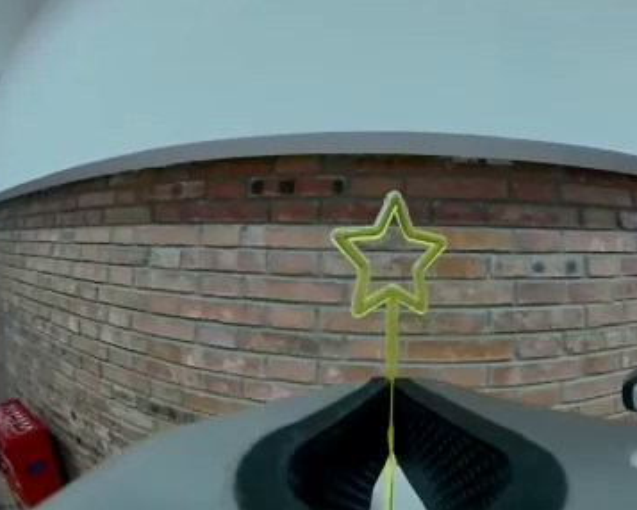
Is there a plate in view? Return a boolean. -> False
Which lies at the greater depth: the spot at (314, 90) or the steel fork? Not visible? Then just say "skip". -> skip
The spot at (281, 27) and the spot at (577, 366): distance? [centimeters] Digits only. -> 101.4
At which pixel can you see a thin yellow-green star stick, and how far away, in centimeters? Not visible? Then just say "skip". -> (391, 255), 53.7 centimeters
